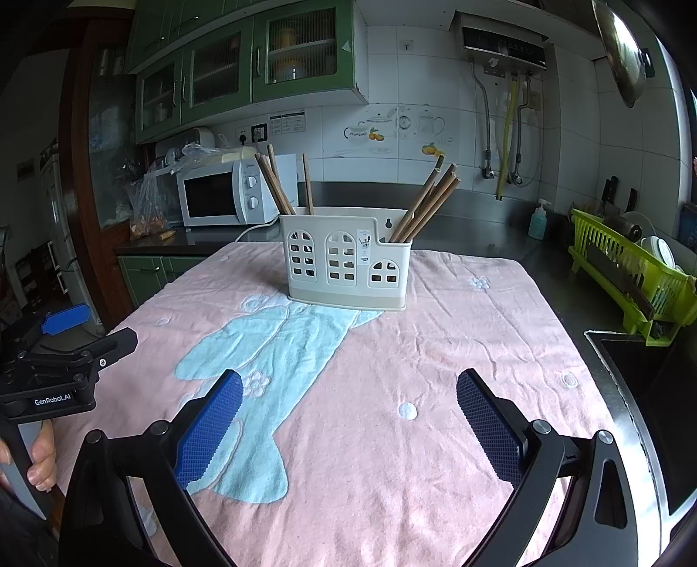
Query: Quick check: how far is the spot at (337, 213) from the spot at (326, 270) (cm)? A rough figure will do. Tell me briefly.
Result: The spot at (337, 213) and the spot at (326, 270) are 10 centimeters apart.
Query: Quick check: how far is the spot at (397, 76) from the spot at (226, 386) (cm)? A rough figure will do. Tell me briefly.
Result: The spot at (397, 76) and the spot at (226, 386) are 123 centimeters apart.
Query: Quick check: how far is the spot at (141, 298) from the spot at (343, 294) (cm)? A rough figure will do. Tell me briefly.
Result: The spot at (141, 298) and the spot at (343, 294) are 117 centimeters apart.
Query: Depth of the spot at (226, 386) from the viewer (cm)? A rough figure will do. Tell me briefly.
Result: The spot at (226, 386) lies at roughly 9 centimeters from the camera.
